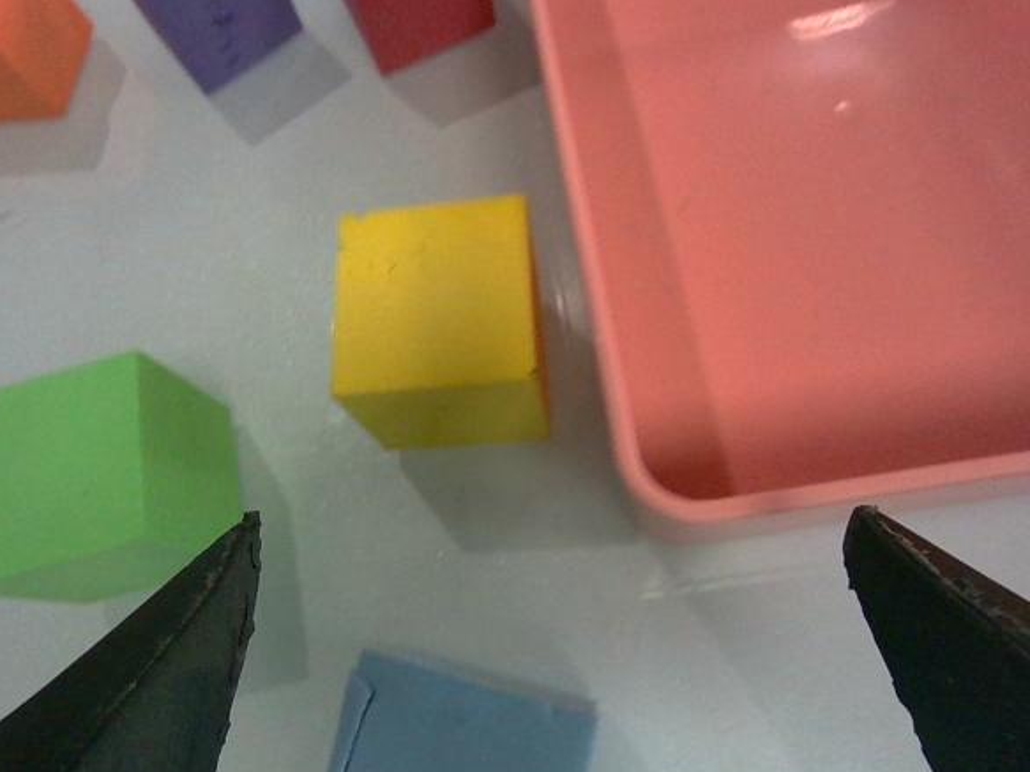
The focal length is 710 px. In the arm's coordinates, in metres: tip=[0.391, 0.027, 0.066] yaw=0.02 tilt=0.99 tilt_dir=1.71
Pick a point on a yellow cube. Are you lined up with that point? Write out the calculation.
Yellow cube: at (435, 317)
Where the gripper would land if it went straight down: (564, 637)
Gap right in the image: about -0.030 m
Gap up in the image: about 0.082 m
Image right, in the arm's axes = (cos(yaw), sin(yaw)) = (cos(0.02), sin(0.02)) = (1.000, 0.020)
Image up, in the arm's axes = (-sin(yaw), cos(yaw)) = (-0.020, 1.000)
Move = gap right * image right + gap up * image up = -0.030 * (1.000, 0.020) + 0.082 * (-0.020, 1.000) = (-0.032, 0.081) m
Goal = tip + move = (0.391, 0.027) + (-0.032, 0.081) = (0.359, 0.108) m
Distance to move = sqrt((-0.032)^2 + 0.081^2) = 0.087 m
Lined up (within 0.02 m)? 0.087 >= 0.02, so no
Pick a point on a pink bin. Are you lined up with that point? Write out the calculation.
Pink bin: at (613, 384)
Where the gripper would land if it went straight down: (564, 637)
Gap right in the image: about 0.017 m
Gap up in the image: about 0.039 m
Image right, in the arm's axes = (cos(yaw), sin(yaw)) = (cos(0.02), sin(0.02)) = (1.000, 0.020)
Image up, in the arm's axes = (-sin(yaw), cos(yaw)) = (-0.020, 1.000)
Move = gap right * image right + gap up * image up = 0.017 * (1.000, 0.020) + 0.039 * (-0.020, 1.000) = (0.016, 0.039) m
Goal = tip + move = (0.391, 0.027) + (0.016, 0.039) = (0.407, 0.066) m
Distance to move = sqrt(0.016^2 + 0.039^2) = 0.042 m
Lined up (within 0.02 m)? 0.042 >= 0.02, so no
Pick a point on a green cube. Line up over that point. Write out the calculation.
Green cube: at (85, 470)
Where the gripper would land if it went straight down: (564, 637)
Gap right in the image: about -0.134 m
Gap up in the image: about 0.040 m
Image right, in the arm's axes = (cos(yaw), sin(yaw)) = (cos(0.02), sin(0.02)) = (1.000, 0.020)
Image up, in the arm's axes = (-sin(yaw), cos(yaw)) = (-0.020, 1.000)
Move = gap right * image right + gap up * image up = -0.134 * (1.000, 0.020) + 0.040 * (-0.020, 1.000) = (-0.135, 0.037) m
Goal = tip + move = (0.391, 0.027) + (-0.135, 0.037) = (0.256, 0.064) m
Distance to move = sqrt((-0.135)^2 + 0.037^2) = 0.140 m
Lined up before moving (within 0.02 m)? 0.140 >= 0.02, so no
